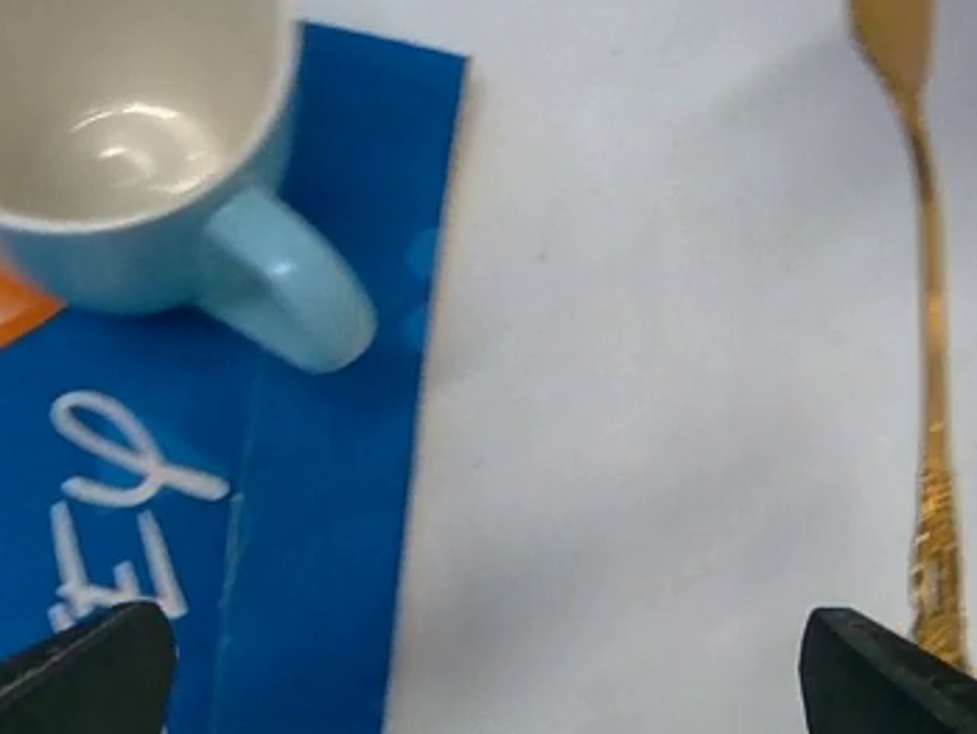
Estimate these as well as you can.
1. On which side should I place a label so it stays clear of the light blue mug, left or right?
right
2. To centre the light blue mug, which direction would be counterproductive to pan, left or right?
right
